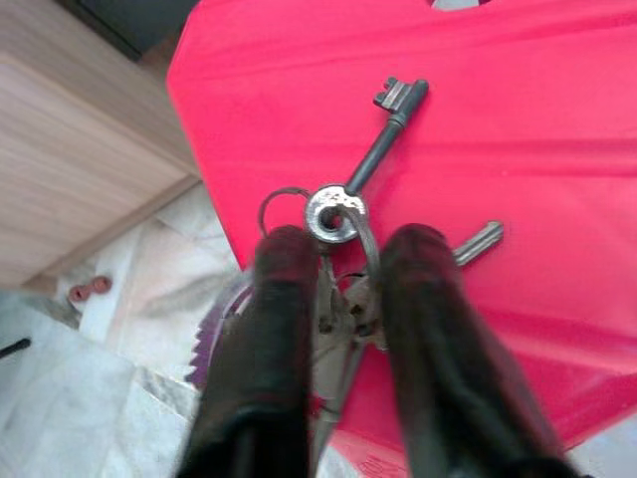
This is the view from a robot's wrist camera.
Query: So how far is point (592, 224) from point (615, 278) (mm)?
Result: about 14 mm
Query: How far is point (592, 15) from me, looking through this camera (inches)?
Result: about 4.4 in
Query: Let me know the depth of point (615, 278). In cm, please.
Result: about 9.0 cm
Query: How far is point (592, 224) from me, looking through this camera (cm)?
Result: about 9.6 cm
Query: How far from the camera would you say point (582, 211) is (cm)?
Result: about 9.7 cm
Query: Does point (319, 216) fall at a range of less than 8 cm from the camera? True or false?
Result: false
